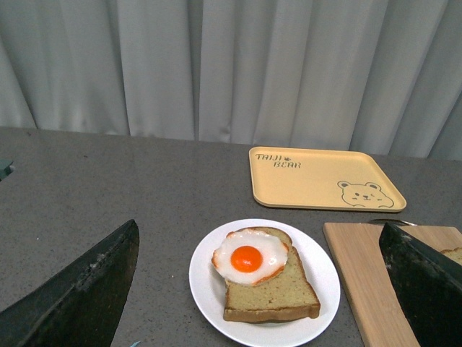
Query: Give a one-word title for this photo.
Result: Breakfast
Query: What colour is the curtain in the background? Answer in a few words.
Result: Light grey
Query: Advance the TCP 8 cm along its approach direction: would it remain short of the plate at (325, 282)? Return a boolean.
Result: True
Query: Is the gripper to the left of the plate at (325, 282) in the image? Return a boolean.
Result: True
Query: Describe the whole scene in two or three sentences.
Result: A round white plate holding slices of bread and a fried egg sits on a dark grey surface. Behind it lies a pale yellow tray or board with a bear face drawn in one corner, and a brown wooden board is at the right. A light grey curtain hangs in the background, and dark gripper fingers show at both sides.
